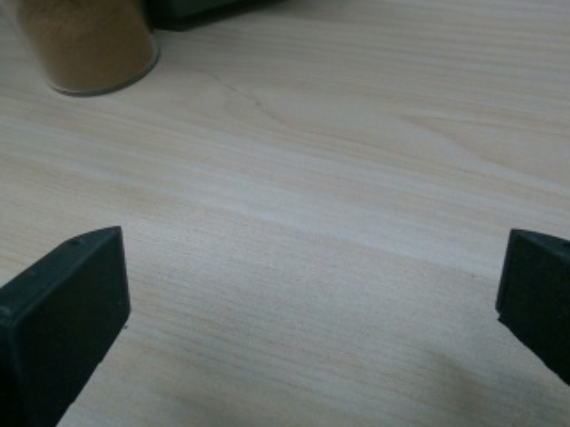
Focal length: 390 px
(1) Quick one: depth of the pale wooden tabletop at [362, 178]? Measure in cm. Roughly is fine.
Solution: 20 cm
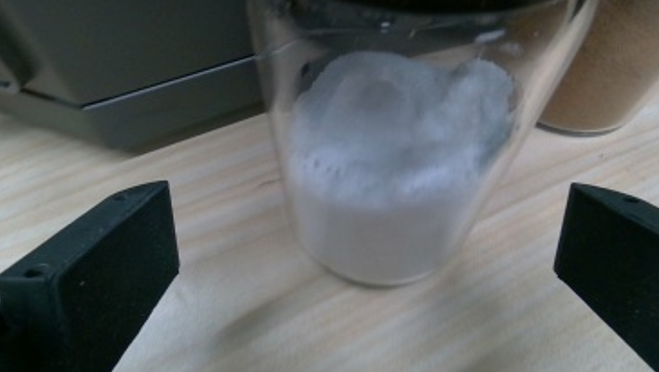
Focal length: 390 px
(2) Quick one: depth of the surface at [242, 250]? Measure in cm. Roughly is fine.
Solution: 16 cm
